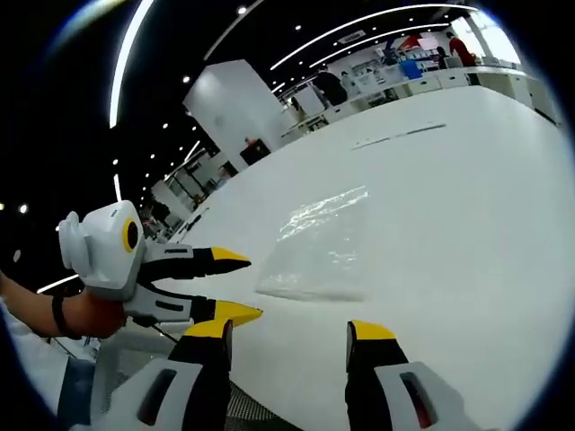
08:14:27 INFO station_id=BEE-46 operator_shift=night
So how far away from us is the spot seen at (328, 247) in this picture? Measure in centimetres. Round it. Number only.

26

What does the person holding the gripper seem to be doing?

Reaching towards something on the table

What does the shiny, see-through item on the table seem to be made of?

Clear plastic

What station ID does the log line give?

BEE-46

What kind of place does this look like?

A large indoor workspace

